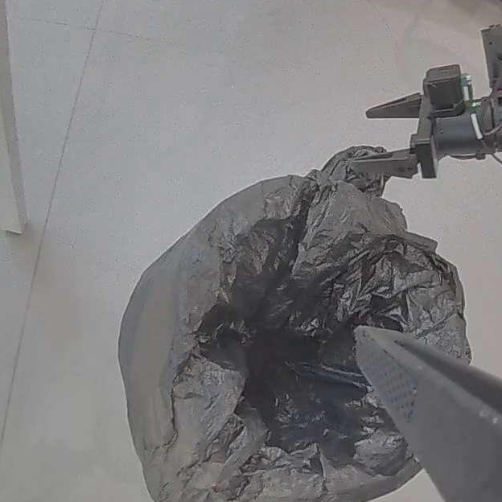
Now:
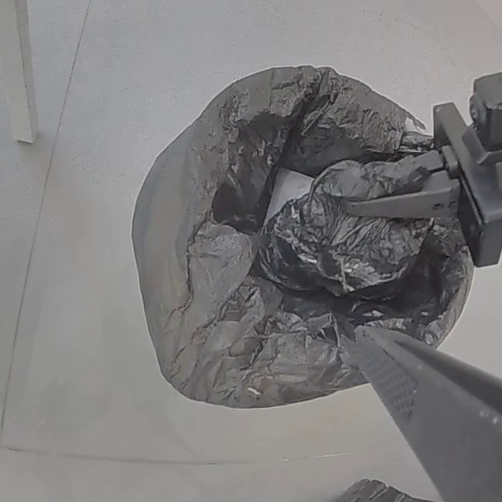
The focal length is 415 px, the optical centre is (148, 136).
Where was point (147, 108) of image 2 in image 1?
[137, 195]
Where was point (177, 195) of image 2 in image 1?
[164, 325]
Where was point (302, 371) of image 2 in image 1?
[289, 500]
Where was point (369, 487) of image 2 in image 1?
out of view
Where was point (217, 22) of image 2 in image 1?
[208, 101]
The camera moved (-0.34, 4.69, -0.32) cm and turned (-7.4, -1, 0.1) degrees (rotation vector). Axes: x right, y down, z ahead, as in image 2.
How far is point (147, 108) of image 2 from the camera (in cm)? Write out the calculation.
In image 1: (137, 195)
Lens distortion: small
With the camera's turn undone = (137, 195) rotated by (7.4, 1, -0.1) degrees = (144, 141)
Parallax in y = 141 − 108 = 33 px
Pixels from centre = 141 − 136 = 5 px
Depth = (focal length × move down − pixels from centre × move ahead) / parallax = (415 × 4.69 − 5 × (-0.32)) / 33 = (1946.35 − (-1.6)) / 33 = 1947.95 / 33 = 59.0 cm
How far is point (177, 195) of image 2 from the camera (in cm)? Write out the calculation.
In image 1: (164, 325)
Lens distortion: too large to triangulate
Estimated depth ≈ 25.5 cm
